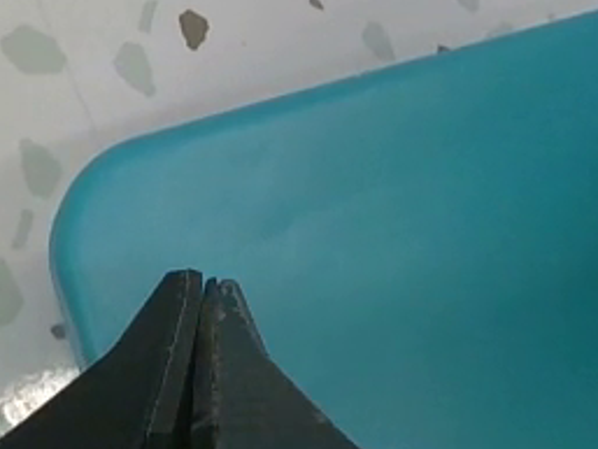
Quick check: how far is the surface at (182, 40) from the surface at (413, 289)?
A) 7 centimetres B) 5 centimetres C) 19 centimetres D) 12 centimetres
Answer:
D
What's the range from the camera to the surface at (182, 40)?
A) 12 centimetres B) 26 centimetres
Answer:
B
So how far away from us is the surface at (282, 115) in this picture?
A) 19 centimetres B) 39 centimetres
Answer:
A
